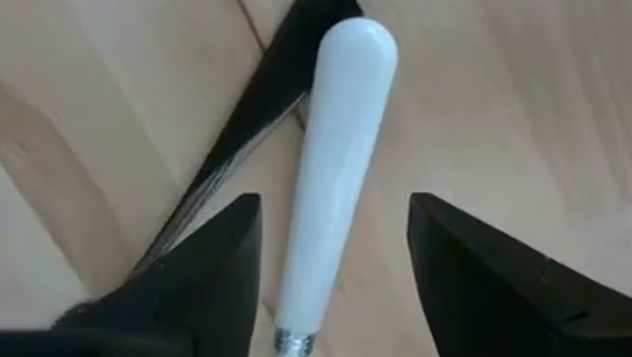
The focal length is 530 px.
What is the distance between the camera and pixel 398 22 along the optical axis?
0.12m

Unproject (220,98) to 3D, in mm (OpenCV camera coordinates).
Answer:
(-24, -21, 134)

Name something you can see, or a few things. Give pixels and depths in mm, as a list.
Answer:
- white-handled utensil [324, 173]: 129 mm
- black utensil [243, 134]: 136 mm

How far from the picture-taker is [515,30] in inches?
4.81

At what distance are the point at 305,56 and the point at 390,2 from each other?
0.93 inches

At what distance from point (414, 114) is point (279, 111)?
0.111 ft

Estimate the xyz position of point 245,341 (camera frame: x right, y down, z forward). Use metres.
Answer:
(-0.012, 0.026, 0.089)

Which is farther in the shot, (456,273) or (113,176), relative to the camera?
(113,176)

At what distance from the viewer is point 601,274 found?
5.65 inches

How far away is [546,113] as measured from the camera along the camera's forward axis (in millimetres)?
129

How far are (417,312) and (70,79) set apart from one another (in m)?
0.11

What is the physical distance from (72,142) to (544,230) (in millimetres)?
128

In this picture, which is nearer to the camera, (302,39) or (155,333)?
(155,333)

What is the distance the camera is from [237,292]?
0.08 metres

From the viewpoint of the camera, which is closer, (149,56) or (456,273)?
(456,273)

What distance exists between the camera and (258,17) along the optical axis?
125mm

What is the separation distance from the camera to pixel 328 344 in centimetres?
15.9

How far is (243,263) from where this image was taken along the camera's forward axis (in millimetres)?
83
